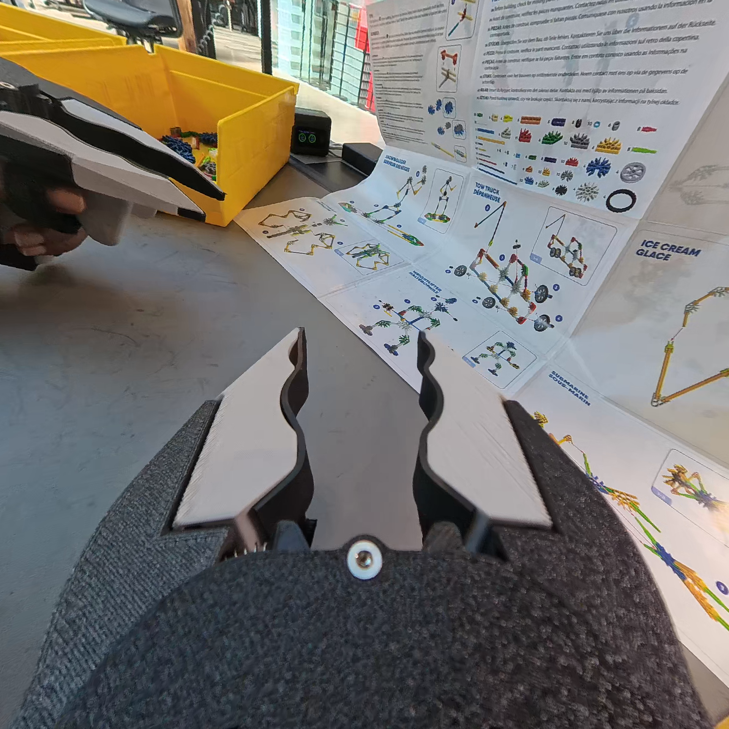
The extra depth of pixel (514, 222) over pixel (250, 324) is 2.5 inches.
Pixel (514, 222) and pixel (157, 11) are 148.8 inches apart.
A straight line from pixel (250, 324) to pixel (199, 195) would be 6.4 inches long.
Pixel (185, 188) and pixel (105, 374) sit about 8.1 inches from each other.
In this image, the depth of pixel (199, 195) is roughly 12.2 inches.
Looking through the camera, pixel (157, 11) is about 94.3 inches away.
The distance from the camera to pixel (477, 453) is 3.0 inches.
